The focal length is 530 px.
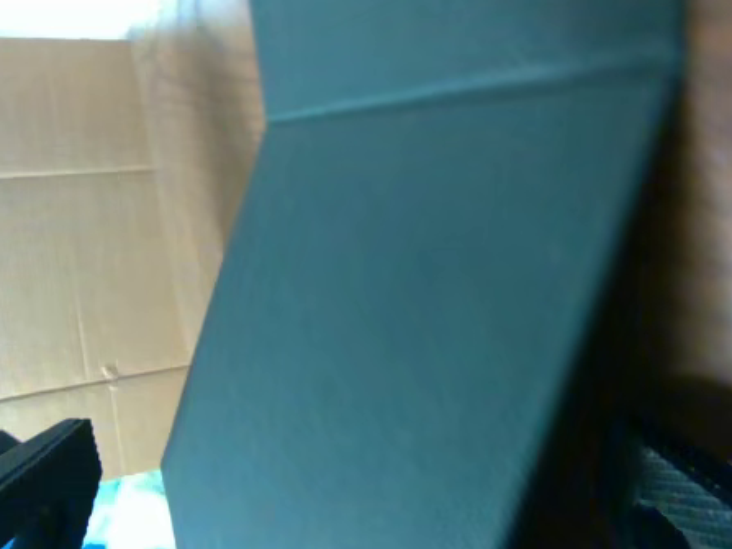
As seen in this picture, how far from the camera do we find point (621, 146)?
82 millimetres

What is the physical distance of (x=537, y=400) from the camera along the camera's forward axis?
82 mm

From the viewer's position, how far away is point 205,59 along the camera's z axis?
1.125ft

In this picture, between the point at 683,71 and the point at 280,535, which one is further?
the point at 280,535

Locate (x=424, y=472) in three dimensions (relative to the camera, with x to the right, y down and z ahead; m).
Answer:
(0.010, 0.036, 0.098)

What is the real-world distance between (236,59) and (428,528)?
25.6 cm

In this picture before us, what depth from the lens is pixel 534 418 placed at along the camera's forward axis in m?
0.082

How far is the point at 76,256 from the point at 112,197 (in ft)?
0.400

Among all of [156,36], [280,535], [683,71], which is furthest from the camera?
[156,36]

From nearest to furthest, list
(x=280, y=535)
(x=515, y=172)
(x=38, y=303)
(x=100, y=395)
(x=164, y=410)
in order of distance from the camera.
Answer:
(x=515, y=172) → (x=280, y=535) → (x=38, y=303) → (x=100, y=395) → (x=164, y=410)

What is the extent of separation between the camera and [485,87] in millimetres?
111

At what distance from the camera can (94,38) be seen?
0.842 metres

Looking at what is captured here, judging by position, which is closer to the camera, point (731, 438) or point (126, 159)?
point (731, 438)

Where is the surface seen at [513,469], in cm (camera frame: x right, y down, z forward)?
(2.2, 2.9, 8.2)

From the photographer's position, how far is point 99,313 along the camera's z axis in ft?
3.077

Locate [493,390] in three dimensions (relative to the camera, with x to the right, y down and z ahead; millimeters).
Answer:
(21, 19, 90)

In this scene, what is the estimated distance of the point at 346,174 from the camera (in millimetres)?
162

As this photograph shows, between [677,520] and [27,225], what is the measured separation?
997 millimetres

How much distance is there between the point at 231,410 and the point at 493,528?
131mm

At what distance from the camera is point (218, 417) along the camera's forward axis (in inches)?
7.98

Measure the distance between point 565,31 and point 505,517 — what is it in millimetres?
78

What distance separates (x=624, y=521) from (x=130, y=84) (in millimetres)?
978

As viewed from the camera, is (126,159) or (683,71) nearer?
(683,71)
